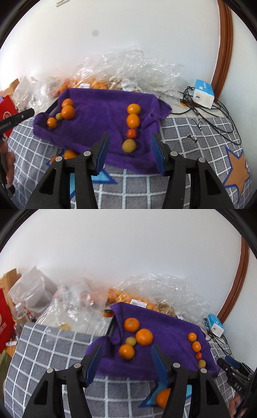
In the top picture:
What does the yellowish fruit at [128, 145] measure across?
2.8 cm.

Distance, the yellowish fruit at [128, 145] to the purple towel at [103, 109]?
14.9 cm.

